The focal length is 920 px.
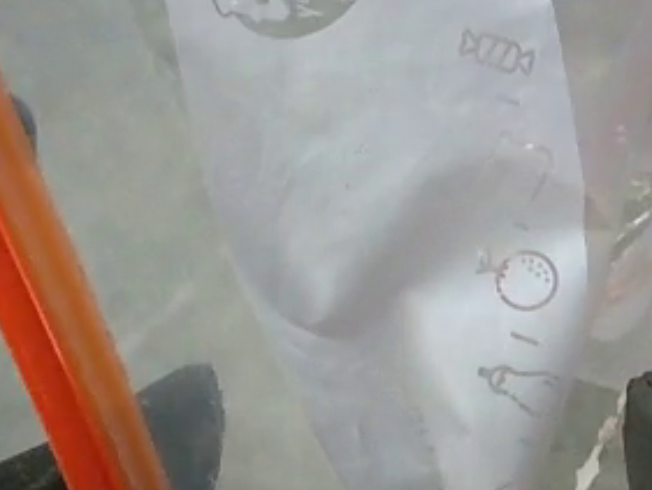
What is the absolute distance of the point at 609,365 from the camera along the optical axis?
0.29 metres

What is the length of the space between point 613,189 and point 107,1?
27.9 centimetres

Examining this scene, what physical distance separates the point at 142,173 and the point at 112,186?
17 mm

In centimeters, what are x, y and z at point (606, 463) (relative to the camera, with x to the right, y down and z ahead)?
(9.0, 7.0, 28.3)

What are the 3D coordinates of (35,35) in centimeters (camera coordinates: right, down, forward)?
(-14.4, -10.5, 48.8)

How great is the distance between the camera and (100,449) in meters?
0.09

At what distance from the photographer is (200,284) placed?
387 mm

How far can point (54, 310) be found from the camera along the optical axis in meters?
0.09

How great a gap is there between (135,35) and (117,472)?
1.267 ft

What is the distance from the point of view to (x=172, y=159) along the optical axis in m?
0.42

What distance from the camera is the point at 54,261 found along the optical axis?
0.09m

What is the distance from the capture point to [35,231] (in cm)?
9.3

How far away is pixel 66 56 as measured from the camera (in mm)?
471

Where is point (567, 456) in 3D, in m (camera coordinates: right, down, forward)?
(0.079, 0.069, 0.290)

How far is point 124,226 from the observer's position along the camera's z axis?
0.42 meters
